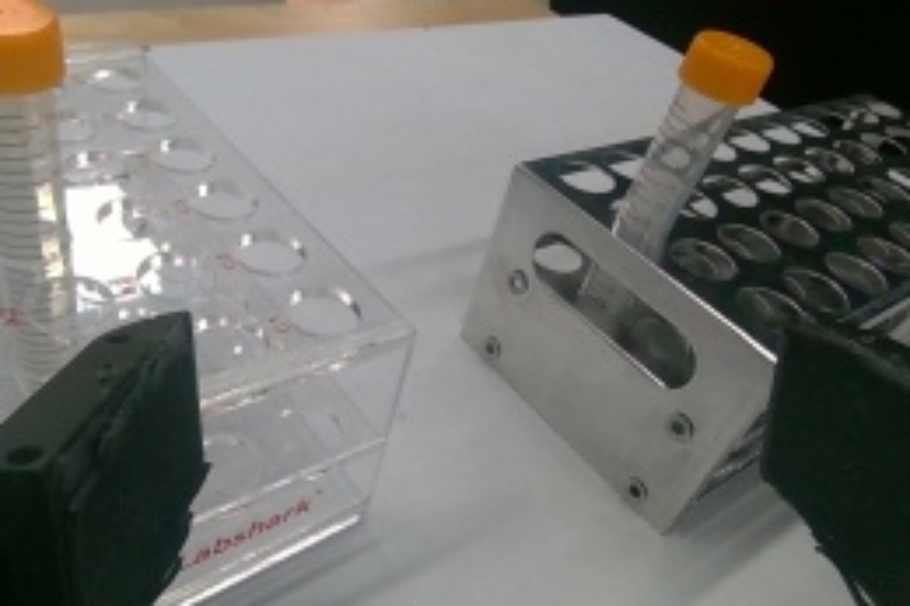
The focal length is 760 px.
1. If a robot asked for the item further left, in the camera's view, chose wrongly, which did it take, the orange cap seen at 729,64 or the test tube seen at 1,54? Format: JSON
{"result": "the orange cap"}
2. With pixel x growing to the right, is the x of the test tube minus the x of the orange cap seen at 729,64 positive or negative? Format: JSON
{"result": "negative"}
